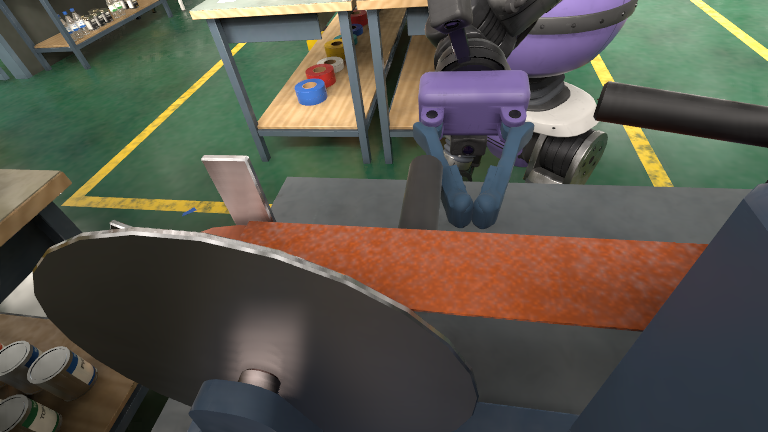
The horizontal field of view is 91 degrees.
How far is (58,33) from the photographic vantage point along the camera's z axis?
12.265ft

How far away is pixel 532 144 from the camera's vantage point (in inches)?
39.58

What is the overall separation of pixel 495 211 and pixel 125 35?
5.24 m

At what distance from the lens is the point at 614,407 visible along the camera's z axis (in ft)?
0.47

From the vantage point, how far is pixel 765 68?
233.6cm

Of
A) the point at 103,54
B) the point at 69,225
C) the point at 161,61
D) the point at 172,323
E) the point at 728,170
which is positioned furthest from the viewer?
the point at 103,54

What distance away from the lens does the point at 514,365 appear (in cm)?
41.4

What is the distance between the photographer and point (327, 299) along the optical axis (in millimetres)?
151

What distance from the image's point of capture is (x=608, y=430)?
0.15 meters

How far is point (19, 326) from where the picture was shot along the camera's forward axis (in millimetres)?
1236

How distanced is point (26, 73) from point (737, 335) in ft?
16.19

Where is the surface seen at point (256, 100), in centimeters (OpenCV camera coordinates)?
(-91.0, -82.4, 271.4)

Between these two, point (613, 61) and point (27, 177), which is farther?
point (613, 61)

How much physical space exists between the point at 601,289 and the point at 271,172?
2062 millimetres

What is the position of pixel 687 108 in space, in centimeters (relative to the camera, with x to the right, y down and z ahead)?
(10.1, -3.6, 12.6)

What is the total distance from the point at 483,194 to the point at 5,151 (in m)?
3.49

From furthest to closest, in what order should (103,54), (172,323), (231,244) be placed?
(103,54), (172,323), (231,244)

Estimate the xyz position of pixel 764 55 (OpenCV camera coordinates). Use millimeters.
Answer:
(2452, -1034, 2451)

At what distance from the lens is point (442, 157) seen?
0.930ft

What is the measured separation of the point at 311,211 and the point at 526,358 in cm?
38.1

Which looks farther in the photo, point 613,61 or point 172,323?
point 613,61

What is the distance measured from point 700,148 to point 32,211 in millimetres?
2521

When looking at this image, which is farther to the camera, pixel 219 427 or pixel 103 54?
pixel 103 54
